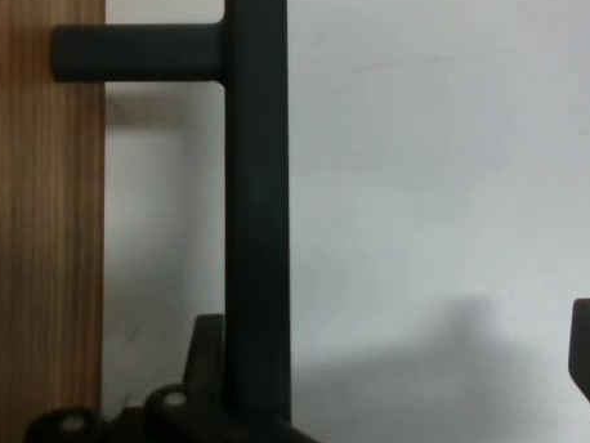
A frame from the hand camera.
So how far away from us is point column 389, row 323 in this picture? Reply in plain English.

In this image, the depth of point column 389, row 323 is roughly 23.5 centimeters.

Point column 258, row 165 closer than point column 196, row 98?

Yes

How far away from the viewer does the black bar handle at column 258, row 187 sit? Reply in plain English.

In camera coordinates, the black bar handle at column 258, row 187 has a depth of 15.3 centimeters.

